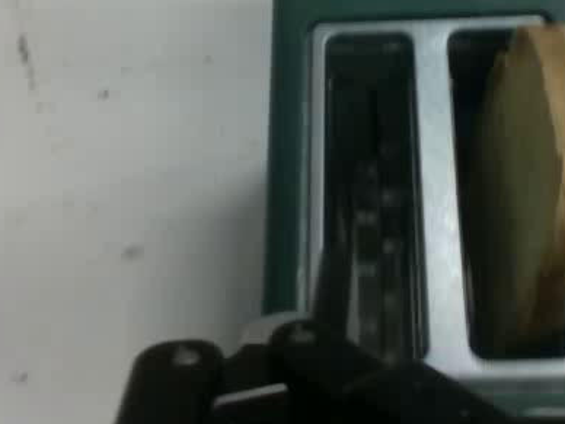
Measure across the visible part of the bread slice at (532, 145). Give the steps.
Real span: about 10.8 cm
Edge pixels: (532, 25), (532, 347)
Span in pixels = 347 - 25 = 322 px
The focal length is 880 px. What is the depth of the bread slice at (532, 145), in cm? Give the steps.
Distance from the camera = focal length * real span / span in pixels = 880 * 10.8 / 322 = 29.5 cm
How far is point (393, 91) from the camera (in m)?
0.37
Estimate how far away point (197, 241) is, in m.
0.47
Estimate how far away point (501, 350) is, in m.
0.31
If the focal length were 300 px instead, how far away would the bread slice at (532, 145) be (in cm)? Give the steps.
Distance from the camera = focal length * real span / span in pixels = 300 * 10.8 / 322 = 10.1 cm
